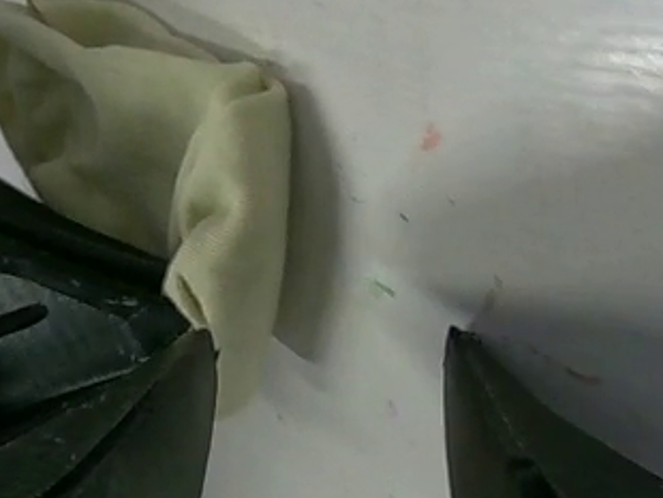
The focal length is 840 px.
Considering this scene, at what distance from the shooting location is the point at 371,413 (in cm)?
18.6

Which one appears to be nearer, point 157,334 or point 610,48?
point 610,48

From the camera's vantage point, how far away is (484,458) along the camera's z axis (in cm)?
9.8

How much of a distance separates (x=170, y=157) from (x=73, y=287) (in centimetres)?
3.6

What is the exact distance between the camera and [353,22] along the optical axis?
0.446ft

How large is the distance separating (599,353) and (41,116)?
149mm

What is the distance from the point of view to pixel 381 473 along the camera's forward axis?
0.637 feet

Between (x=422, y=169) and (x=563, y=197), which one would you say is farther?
(x=422, y=169)

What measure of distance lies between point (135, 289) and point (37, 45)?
2.48 inches

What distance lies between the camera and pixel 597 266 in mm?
115

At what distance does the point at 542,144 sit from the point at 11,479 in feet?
0.253

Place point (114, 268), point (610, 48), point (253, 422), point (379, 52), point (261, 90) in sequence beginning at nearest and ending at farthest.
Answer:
1. point (610, 48)
2. point (379, 52)
3. point (261, 90)
4. point (114, 268)
5. point (253, 422)

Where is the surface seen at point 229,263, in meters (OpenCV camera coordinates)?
(-0.019, 0.003, 0.162)

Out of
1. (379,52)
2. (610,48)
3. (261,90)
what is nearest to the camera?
(610,48)

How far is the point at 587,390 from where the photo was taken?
0.417 ft

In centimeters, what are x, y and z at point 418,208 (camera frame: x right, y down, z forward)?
(1.5, -0.7, 14.2)

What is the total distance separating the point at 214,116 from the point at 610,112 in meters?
0.078

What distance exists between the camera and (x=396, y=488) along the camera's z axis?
191mm

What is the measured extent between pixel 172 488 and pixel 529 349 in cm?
5.9

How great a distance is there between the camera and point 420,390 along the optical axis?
0.166 m

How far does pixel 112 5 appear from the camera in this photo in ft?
0.638

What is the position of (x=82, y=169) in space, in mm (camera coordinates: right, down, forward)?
(-60, -19, 205)

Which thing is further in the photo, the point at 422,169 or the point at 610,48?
the point at 422,169
